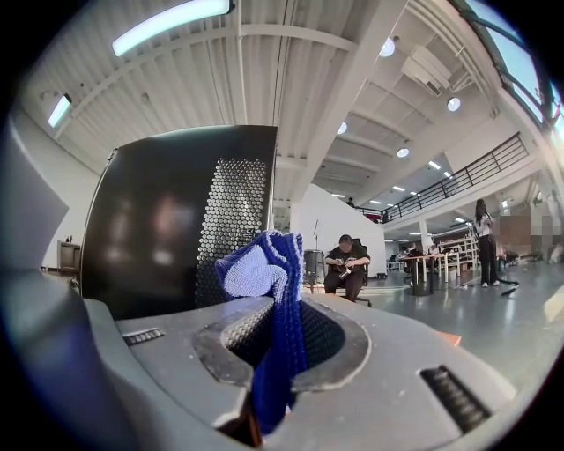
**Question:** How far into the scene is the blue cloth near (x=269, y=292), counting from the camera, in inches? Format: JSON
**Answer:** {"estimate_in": 3.6}

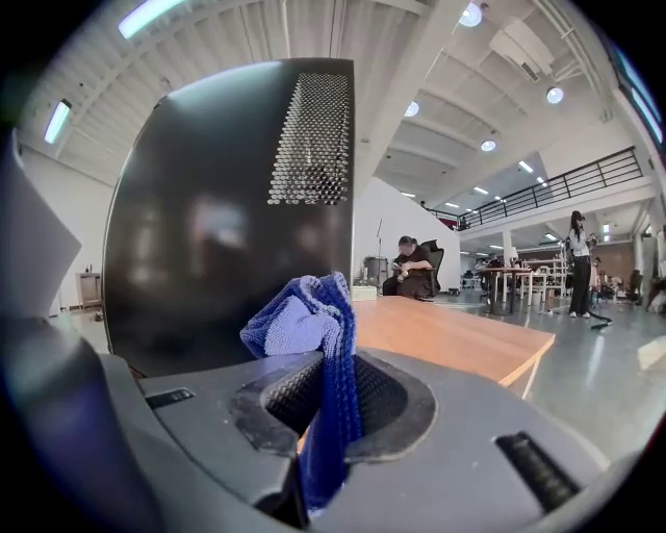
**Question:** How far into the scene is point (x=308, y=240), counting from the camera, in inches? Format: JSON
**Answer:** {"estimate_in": 4.9}

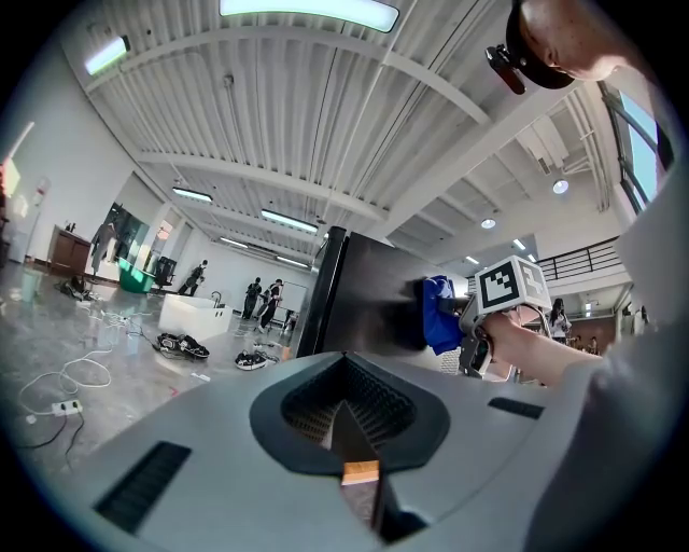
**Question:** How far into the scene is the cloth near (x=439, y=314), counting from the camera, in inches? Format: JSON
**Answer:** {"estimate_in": 11.2}

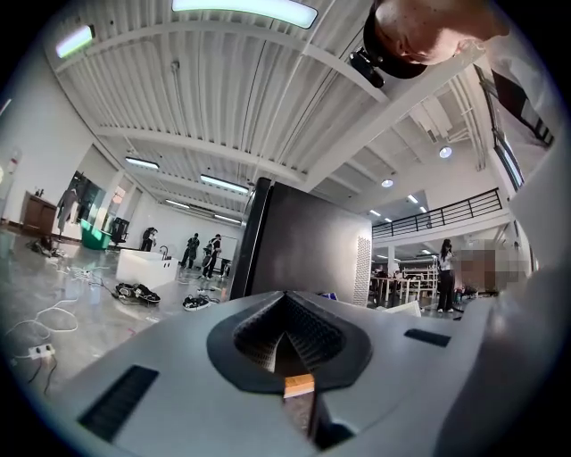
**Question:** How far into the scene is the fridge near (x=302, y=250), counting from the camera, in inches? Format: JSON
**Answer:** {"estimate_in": 12.2}

